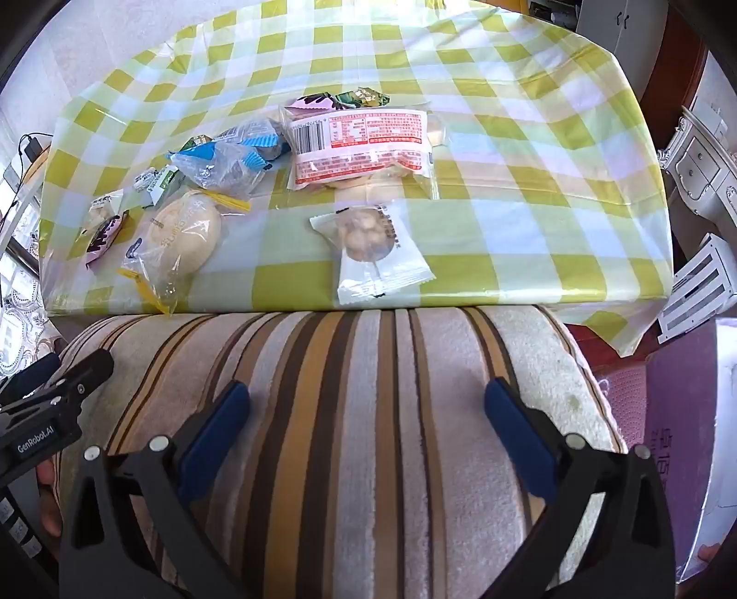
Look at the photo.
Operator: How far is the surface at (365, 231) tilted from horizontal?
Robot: Around 13°.
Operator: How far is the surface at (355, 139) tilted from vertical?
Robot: Around 49°.
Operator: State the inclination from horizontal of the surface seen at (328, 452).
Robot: Around 27°.
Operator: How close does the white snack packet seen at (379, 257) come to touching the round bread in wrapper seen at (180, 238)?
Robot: Around 67 mm.
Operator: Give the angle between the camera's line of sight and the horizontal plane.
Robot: Around 65°.
